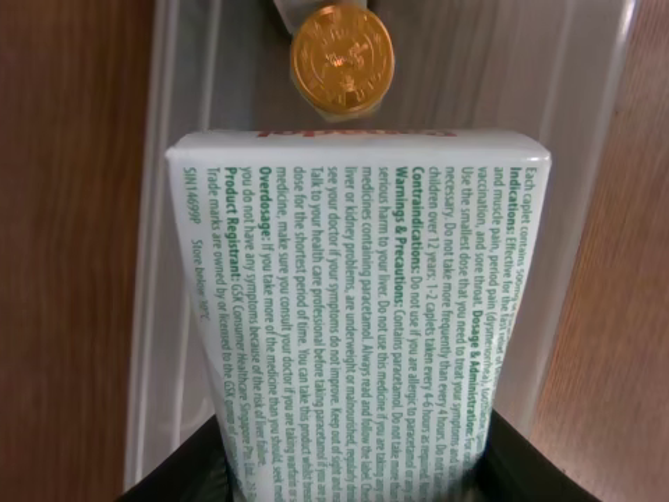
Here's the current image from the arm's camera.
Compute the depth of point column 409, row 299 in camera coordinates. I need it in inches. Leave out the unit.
2.5
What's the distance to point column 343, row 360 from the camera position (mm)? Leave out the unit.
67
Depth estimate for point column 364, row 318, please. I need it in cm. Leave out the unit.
6.5
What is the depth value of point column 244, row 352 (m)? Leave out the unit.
0.067
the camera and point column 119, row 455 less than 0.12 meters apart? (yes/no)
no
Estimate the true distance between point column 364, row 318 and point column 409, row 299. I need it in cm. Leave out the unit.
0.7
